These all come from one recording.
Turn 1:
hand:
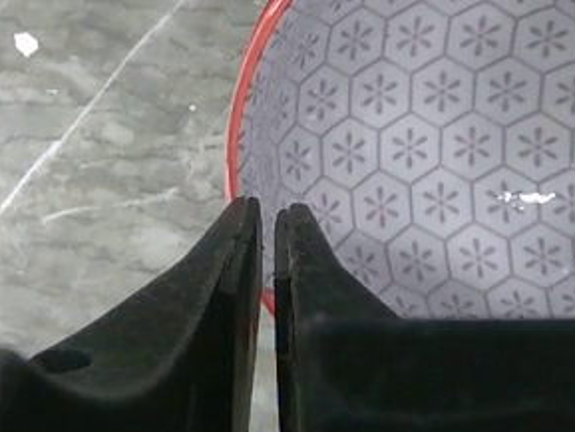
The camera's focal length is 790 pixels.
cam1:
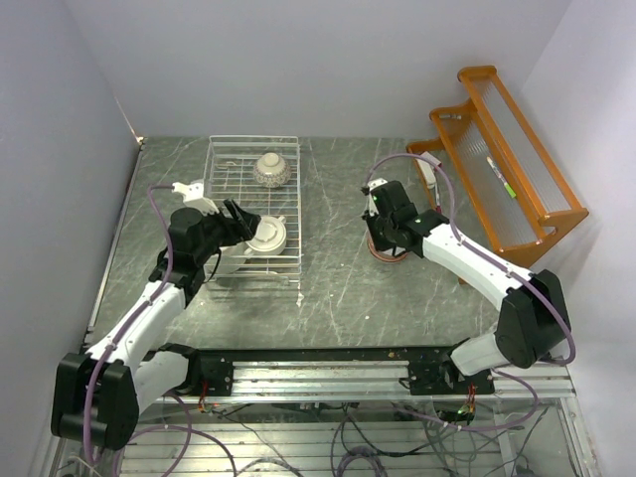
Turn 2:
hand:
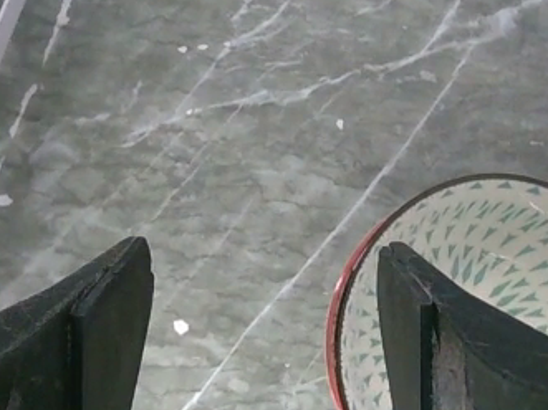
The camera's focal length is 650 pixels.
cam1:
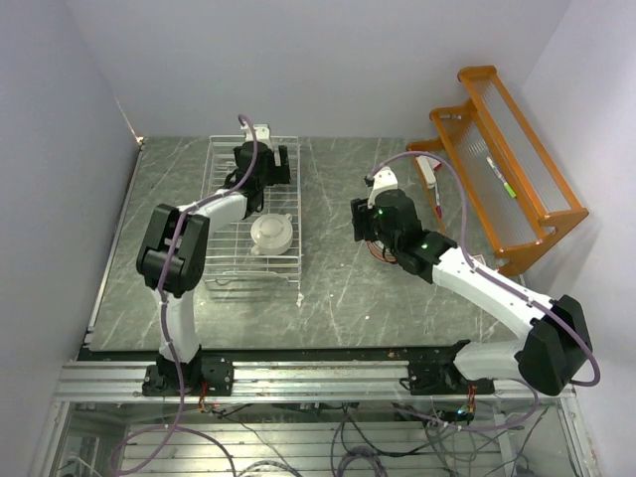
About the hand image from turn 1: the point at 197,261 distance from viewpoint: 0.110 metres
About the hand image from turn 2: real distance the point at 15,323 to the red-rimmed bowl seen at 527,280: 0.202 metres
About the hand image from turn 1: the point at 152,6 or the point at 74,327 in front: the point at 152,6
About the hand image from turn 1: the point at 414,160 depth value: 0.187 metres
